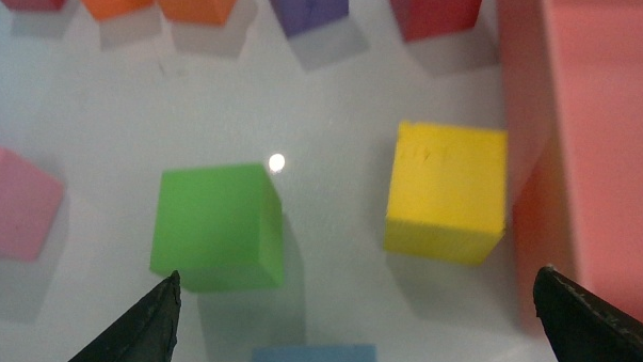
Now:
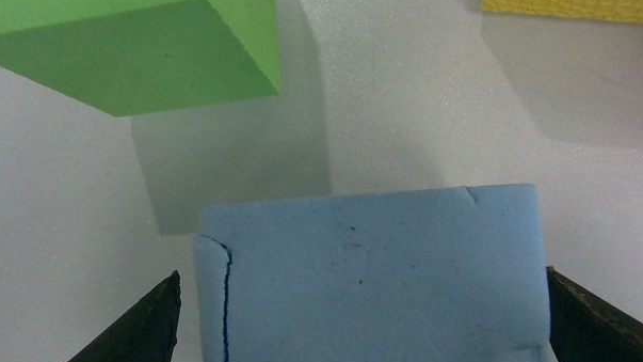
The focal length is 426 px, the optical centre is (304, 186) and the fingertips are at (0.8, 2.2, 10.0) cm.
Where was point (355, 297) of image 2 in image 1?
out of view
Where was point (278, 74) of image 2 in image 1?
[282, 278]
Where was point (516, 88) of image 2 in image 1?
[402, 290]
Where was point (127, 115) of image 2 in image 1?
[197, 292]
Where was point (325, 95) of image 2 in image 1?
[305, 287]
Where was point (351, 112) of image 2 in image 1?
[318, 298]
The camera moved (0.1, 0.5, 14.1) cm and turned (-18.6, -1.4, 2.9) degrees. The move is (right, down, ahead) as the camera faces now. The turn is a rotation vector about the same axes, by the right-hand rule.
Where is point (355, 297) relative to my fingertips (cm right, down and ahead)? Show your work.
Same point in image 1: out of view, so can't triangulate
Estimated depth ≈ 7.6 cm
Right of the camera = (x - centre x) * depth / focal length = (355 - 304) * 7.6 / 426 = 0.9 cm
Down from the camera = (y - centre y) * depth / focal length = (297 - 186) * 7.6 / 426 = 2.0 cm
Offset = (right, down, depth) - fingertips = (0.9, 2.0, 7.6) - (0.8, 2.2, 10.0) = (0.1, -0.2, -2.4) cm
Between the fingers? maybe
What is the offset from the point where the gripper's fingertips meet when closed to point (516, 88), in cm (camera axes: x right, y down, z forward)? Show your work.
Same point in image 1: (402, 290)
Lens distortion: small
With the camera's turn undone = (402, 290) rotated by (18.6, 1.4, -2.9) degrees = (412, 145)
Parallax in x = 412 - 516 = -104 px
Pixels from centre = 412 - 304 = 108 px
Depth = (focal length * move right - pixels from centre * move ahead) / parallax = (426 * 0.1 - 108 * 14.1) / (-104) = (42.6 - 1522.8) / (-104) = -1480.2 / (-104) = 14.2 cm
Right of the camera = (x - centre x) * depth / focal length = (516 - 304) * 14.2 / 426 = 7.1 cm
Down from the camera = (y - centre y) * depth / focal length = (88 - 186) * 14.2 / 426 = -3.3 cm
Offset = (right, down, depth) - fingertips = (7.1, -3.3, 14.2) - (0.8, 2.2, 10.0) = (6.3, -5.5, 4.2) cm
Between the fingers? no
